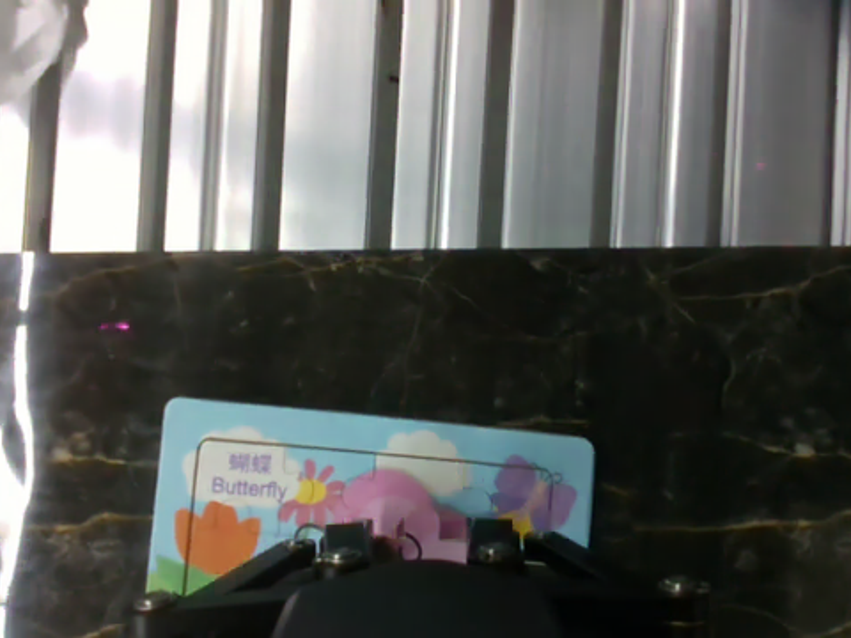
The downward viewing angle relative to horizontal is 88 deg.
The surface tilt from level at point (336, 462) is 3 deg.
